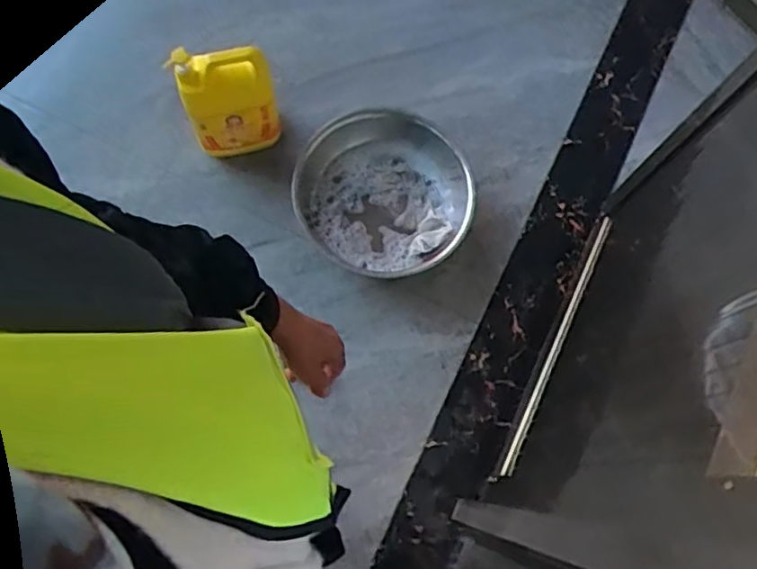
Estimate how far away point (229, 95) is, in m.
1.443
